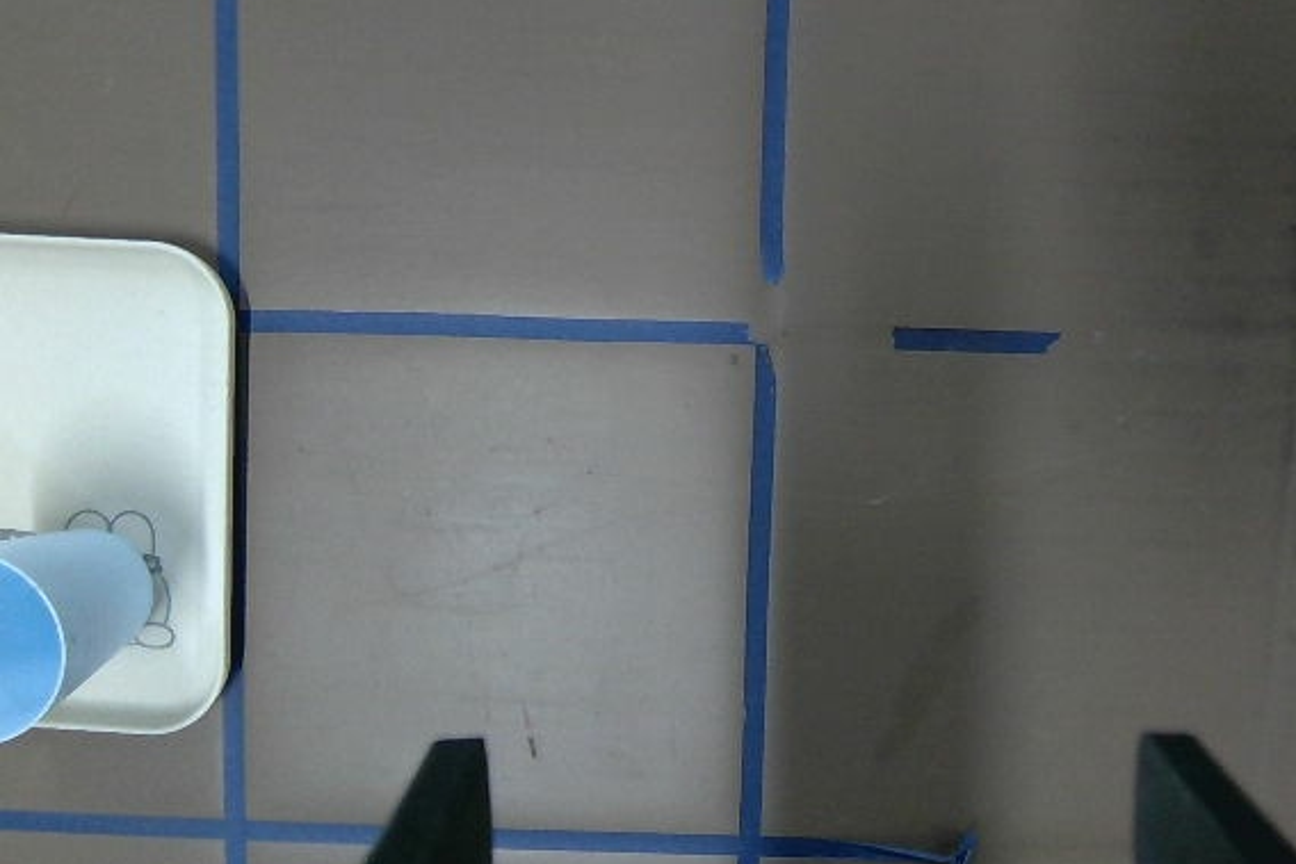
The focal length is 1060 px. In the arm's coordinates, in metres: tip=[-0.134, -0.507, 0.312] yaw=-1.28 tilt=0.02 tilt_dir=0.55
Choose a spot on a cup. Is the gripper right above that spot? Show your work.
Cup: at (74, 587)
Where the gripper would land: (767, 436)
Offset right in the picture ≈ -0.276 m
Offset up in the picture ≈ -0.050 m
Picture right, in the arm's axes = (cos(yaw), sin(yaw)) = (cos(-1.28), sin(-1.28)) = (0.287, -0.958)
Picture up, in the arm's axes = (-sin(yaw), cos(yaw)) = (0.958, 0.287)
Move = offset right · picture right + offset up · picture up = -0.276 · (0.287, -0.958) + (-0.050) · (0.958, 0.287) = (-0.127, 0.250) m
New position = tip + move = (-0.134, -0.507) + (-0.127, 0.250) = (-0.261, -0.257) m
Distance to move = √((-0.127)² + 0.250²) = 0.280 m
Lined up (within 0.02 m)? 0.280 ≥ 0.02, so no
